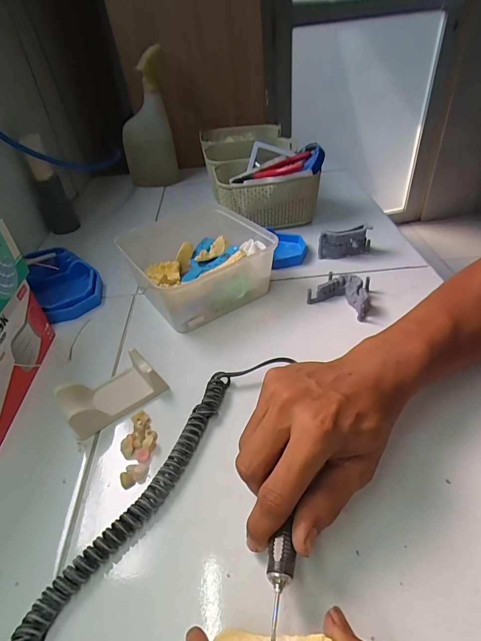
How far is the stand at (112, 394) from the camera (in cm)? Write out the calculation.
Endpoints: (66, 420), (153, 368)
Physical size ≈ 9.6 cm
Size in pixels = √((153 - 66)² + (420 - 368)²) = 101 px
Focal length ≈ 370 px
Depth = focal length × physical size / size in pixels = 370 × 9.6 / 101 = 35.2 cm
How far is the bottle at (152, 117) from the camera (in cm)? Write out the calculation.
Endpoints: (145, 50), (165, 186)
Physical size ≈ 26.7 cm
Size in pixels = √((165 - 145)² + (186 - 50)²) = 137 px
Depth = focal length × physical size / size in pixels = 370 × 26.7 / 137 = 72.1 cm
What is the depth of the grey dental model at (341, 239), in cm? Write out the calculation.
Endpoints: (317, 251), (370, 241)
Physical size ≈ 7.6 cm
Size in pixels = √((370 - 317)² + (251 - 241)²) = 54 px
Depth = focal length × physical size / size in pixels = 370 × 7.6 / 54 = 52.1 cm
